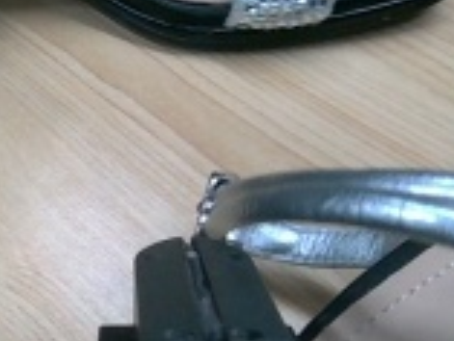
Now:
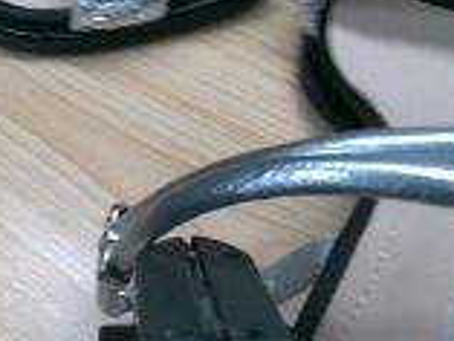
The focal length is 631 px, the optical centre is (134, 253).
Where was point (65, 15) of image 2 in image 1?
[220, 10]
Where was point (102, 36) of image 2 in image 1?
[256, 35]
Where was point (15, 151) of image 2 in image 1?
[161, 152]
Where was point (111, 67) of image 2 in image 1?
[262, 70]
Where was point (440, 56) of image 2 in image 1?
out of view
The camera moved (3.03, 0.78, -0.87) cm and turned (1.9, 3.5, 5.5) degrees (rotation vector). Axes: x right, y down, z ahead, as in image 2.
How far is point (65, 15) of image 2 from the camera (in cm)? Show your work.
In image 1: (220, 10)
Lens distortion: small
With the camera's turn undone = (220, 10) rotated by (-1.9, -3.5, -5.5) degrees = (158, 30)
Parallax in x = 158 - 65 = 93 px
Pixels from centre = 158 - 134 = 24 px
Depth = (focal length * move right - pixels from centre * move ahead) / parallax = (631 * 3.03 - 24 * (-0.87)) / 93 = (1911.93 - (-20.88)) / 93 = 1932.81 / 93 = 20.8 cm
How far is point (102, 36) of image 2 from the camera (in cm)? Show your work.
In image 1: (256, 35)
Lens distortion: small
With the camera's turn undone = (256, 35) rotated by (-1.9, -3.5, -5.5) degrees = (195, 51)
Parallax in x = 195 - 102 = 93 px
Pixels from centre = 195 - 134 = 61 px
Depth = (focal length * move right - pixels from centre * move ahead) / parallax = (631 * 3.03 - 61 * (-0.87)) / 93 = (1911.93 - (-53.07)) / 93 = 1965 / 93 = 21.1 cm
